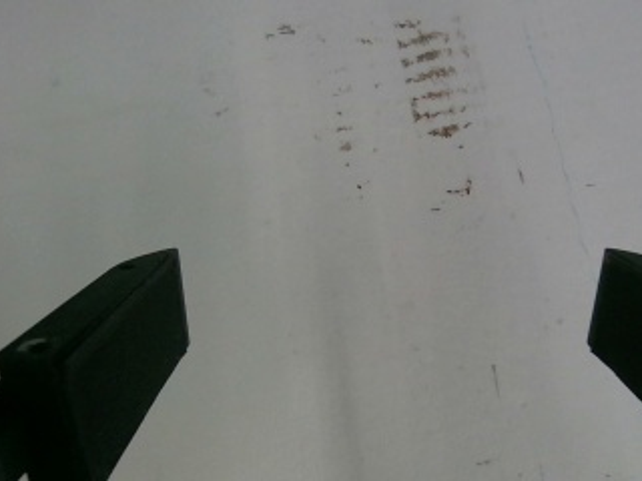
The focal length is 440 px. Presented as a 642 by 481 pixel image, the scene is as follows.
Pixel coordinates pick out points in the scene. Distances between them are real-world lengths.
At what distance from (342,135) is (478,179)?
76 millimetres

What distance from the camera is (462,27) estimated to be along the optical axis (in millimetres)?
242

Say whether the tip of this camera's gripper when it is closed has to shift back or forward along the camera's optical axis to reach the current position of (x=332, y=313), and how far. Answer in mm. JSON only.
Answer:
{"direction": "forward", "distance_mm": 104}

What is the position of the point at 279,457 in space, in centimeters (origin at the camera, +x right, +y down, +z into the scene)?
(-1.9, 10.2, 20.5)

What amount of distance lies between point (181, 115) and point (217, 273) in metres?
0.086

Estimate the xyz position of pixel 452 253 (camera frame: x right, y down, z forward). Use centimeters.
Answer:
(6.8, 0.7, 22.1)

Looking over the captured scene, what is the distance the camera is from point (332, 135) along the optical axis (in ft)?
0.757

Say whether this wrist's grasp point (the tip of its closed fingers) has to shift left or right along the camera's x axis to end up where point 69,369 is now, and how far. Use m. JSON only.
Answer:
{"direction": "left", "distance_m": 0.050}

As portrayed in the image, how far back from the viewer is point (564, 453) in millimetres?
204

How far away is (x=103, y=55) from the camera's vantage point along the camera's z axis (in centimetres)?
23.7

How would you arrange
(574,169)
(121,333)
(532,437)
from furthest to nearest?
(574,169) → (532,437) → (121,333)

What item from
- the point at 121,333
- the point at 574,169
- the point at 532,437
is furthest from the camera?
the point at 574,169

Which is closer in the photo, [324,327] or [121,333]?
[121,333]

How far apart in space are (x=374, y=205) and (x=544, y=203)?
0.301ft

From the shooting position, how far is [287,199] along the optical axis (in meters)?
0.225

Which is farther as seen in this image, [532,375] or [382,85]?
[382,85]

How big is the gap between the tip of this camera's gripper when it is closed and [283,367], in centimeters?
11.9

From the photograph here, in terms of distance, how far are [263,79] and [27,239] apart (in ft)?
0.469

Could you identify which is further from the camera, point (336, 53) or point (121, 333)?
point (336, 53)

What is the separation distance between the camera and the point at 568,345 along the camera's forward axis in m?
0.213

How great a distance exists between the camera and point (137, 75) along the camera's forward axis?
0.236 metres

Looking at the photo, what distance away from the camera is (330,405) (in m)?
0.208

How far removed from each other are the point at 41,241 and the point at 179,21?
136 millimetres

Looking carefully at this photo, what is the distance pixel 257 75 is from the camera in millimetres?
236

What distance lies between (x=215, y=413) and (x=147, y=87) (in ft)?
0.557

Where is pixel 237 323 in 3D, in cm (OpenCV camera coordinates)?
(-4.0, 4.0, 21.5)

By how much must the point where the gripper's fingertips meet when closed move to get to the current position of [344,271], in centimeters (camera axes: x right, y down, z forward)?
(-0.4, 0.9, 10.7)
